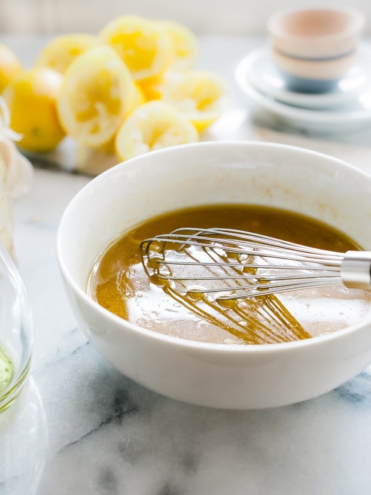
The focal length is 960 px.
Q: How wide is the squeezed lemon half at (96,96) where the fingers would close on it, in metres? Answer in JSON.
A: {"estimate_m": 0.067}
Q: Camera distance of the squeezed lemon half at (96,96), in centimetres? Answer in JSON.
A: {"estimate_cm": 64.8}
